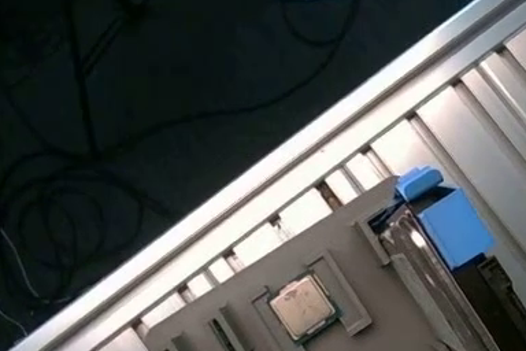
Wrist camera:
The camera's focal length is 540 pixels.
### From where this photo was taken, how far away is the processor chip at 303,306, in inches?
13.9 inches

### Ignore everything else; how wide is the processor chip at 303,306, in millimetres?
34 millimetres

